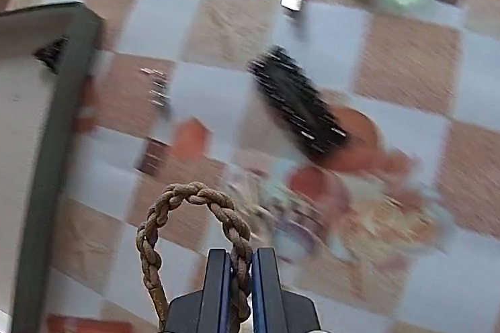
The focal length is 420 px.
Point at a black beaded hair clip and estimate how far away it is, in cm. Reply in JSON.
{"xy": [287, 90], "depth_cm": 26.6}
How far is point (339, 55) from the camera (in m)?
0.267
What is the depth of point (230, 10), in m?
0.303
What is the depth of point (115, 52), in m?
0.334
